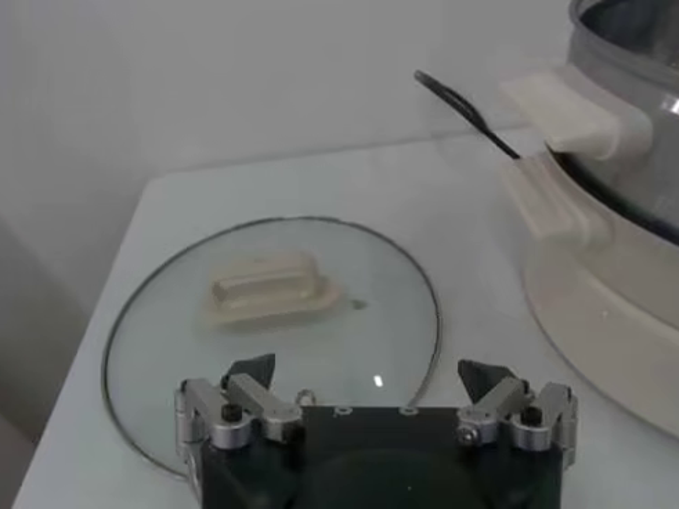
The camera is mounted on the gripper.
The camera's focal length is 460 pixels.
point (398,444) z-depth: 0.142 meters
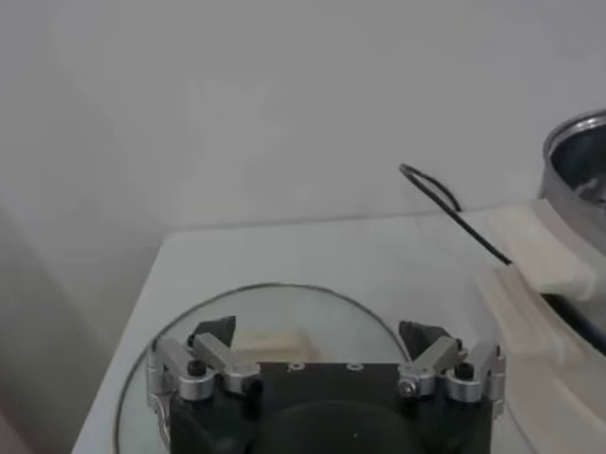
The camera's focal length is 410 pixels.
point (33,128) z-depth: 0.522 meters
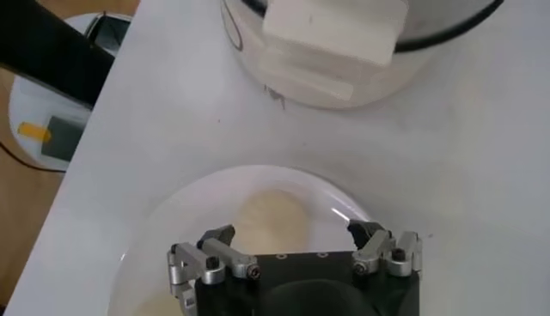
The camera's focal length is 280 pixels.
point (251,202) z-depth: 0.328 meters
